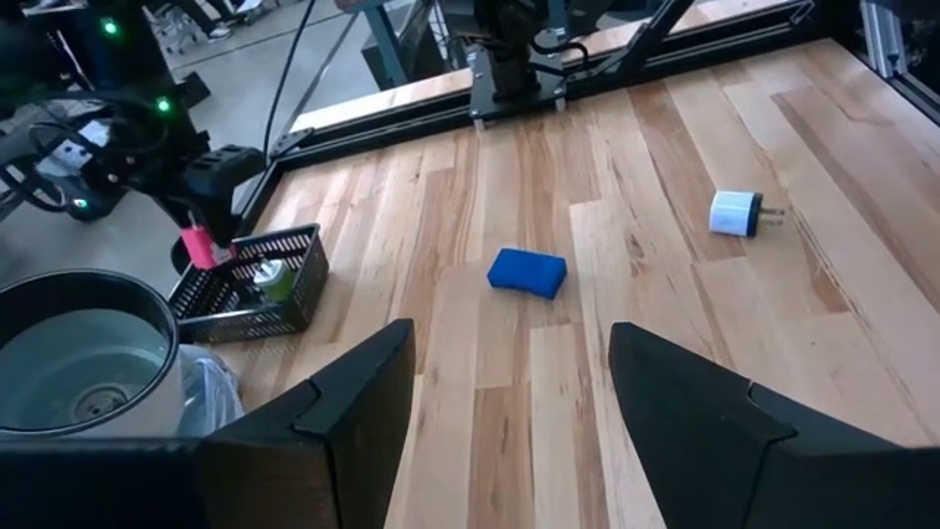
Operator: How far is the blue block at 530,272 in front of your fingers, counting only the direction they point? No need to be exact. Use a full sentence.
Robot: In the gripper's forward direction, the gap from the tips to the blue block at 530,272 measures 0.28 m.
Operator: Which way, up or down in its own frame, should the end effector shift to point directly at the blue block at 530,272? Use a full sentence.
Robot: In the tool frame, the vertical direction toward the blue block at 530,272 is down.
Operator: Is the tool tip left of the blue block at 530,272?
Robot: Yes.
